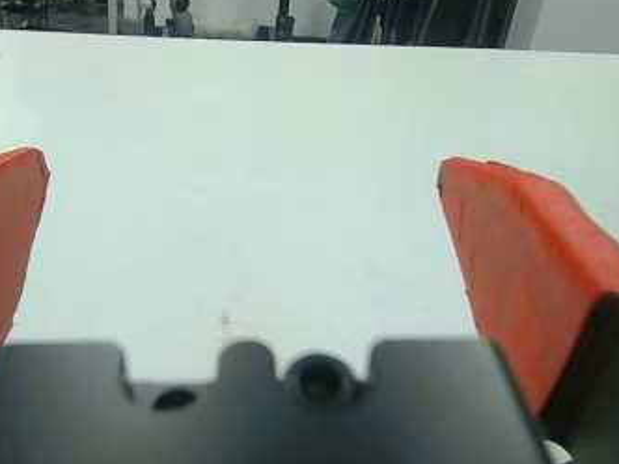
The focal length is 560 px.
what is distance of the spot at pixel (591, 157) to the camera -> 45.6 cm
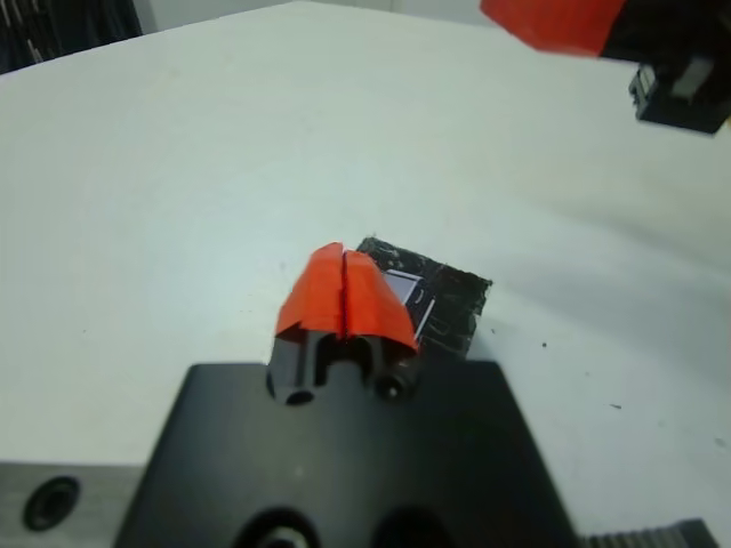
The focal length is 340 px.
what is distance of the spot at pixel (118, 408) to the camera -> 12.6 cm
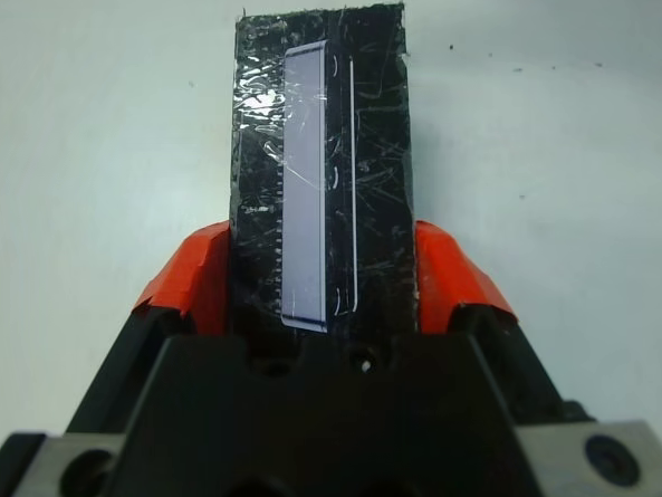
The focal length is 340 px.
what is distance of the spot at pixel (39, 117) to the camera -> 17.1 cm
